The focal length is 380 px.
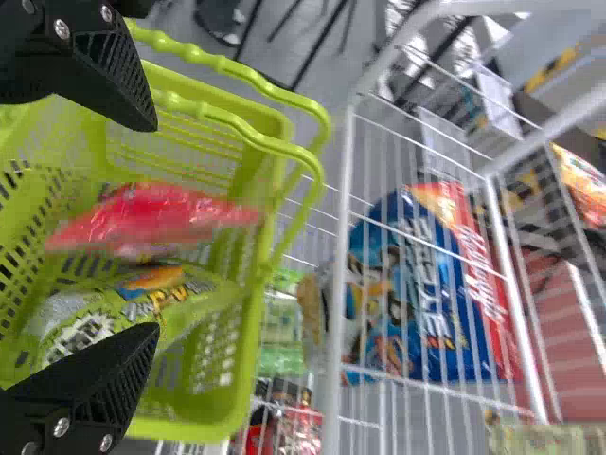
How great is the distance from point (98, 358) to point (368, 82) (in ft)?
1.392

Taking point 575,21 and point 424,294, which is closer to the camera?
point 424,294

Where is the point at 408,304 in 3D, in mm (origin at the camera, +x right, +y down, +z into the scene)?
(129, 101, 474)

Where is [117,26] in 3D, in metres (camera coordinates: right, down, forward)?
(-0.056, -0.059, 0.110)

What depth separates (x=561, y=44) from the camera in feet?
6.669

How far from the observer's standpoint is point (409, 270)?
0.489 meters

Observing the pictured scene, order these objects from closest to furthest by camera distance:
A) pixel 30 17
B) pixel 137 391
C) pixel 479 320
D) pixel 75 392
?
pixel 30 17 < pixel 75 392 < pixel 137 391 < pixel 479 320

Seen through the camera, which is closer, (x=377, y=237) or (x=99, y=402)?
(x=99, y=402)

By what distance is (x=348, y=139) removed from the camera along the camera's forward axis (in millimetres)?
458

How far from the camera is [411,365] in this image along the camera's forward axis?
17.59 inches

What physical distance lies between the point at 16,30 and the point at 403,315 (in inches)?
17.88

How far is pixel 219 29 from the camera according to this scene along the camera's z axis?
71.60 inches

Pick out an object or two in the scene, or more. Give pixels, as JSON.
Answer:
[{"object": "green snack bag", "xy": [142, 303]}, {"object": "red snack bag", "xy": [156, 216]}]

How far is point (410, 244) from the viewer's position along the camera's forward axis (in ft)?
1.637

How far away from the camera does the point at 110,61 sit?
0.108 meters

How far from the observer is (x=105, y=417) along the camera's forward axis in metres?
0.124

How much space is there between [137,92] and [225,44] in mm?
1966

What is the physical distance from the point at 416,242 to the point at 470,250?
70 mm
